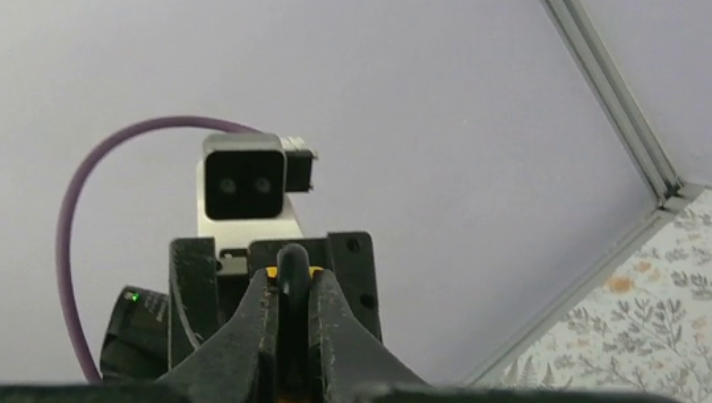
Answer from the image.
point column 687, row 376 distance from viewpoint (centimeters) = 63
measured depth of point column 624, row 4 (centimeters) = 73
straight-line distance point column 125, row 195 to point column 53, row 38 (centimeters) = 20
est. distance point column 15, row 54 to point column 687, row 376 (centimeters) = 82
